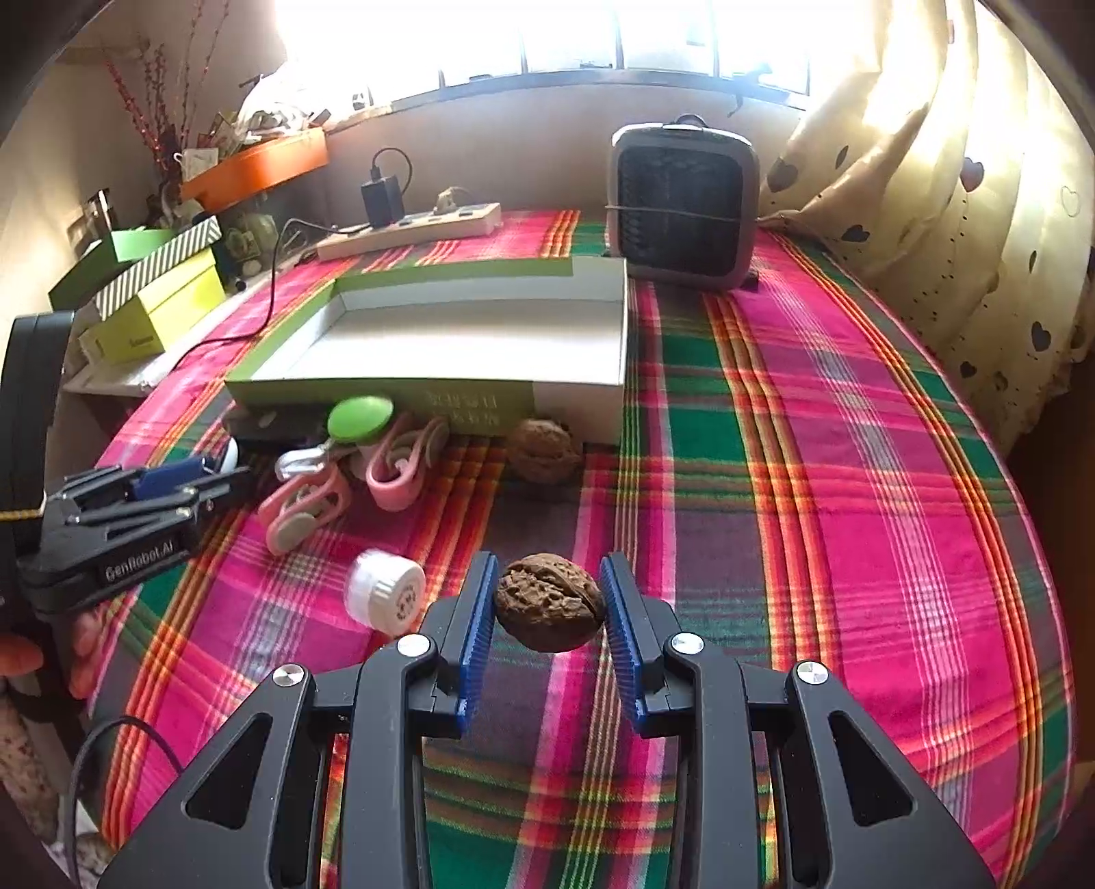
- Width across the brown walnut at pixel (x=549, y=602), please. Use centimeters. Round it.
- 3 centimeters
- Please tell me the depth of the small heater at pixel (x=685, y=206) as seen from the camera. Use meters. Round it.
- 0.25 meters
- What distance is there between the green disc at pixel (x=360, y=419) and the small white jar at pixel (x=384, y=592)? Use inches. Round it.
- 3 inches
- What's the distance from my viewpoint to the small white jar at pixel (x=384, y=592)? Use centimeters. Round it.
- 12 centimeters
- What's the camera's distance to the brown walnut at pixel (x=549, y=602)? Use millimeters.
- 96 millimeters
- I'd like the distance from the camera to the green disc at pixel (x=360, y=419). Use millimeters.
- 173 millimeters
